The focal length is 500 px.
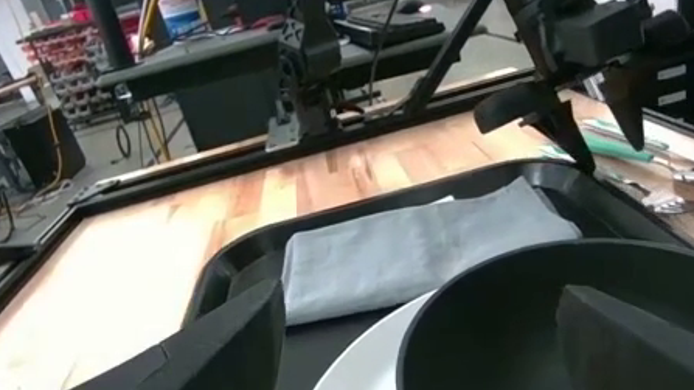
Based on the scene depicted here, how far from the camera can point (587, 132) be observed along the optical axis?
0.552m

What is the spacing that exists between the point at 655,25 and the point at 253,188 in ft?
1.559

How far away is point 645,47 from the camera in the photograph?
41.7cm

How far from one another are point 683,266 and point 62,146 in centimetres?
406.7

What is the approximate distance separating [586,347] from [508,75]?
733 mm

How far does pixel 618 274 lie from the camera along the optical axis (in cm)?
22.9

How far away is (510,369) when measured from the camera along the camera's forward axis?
0.239m

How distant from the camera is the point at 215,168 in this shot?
2.404ft

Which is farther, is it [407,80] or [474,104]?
[407,80]

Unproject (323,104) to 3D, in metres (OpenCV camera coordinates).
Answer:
(-0.032, -0.126, 0.715)

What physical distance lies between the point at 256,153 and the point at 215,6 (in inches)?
27.46

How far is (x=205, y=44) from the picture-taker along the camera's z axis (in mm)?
1104

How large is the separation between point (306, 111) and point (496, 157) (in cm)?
28.1

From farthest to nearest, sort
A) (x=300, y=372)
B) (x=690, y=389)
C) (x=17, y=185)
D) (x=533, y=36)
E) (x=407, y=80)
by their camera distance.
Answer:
(x=17, y=185) > (x=407, y=80) > (x=533, y=36) > (x=300, y=372) > (x=690, y=389)

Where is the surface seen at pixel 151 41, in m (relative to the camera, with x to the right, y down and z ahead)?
(-0.474, -0.373, 1.261)

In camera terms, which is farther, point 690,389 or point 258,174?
point 258,174

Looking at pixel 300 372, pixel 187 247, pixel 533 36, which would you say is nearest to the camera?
pixel 300 372

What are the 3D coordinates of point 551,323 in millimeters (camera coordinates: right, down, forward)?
(104, 65, 246)

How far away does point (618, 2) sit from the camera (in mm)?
379

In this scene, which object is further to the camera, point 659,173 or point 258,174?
point 258,174

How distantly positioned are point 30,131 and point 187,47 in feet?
10.091

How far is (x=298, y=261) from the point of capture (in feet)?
1.433

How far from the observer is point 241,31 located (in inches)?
45.64
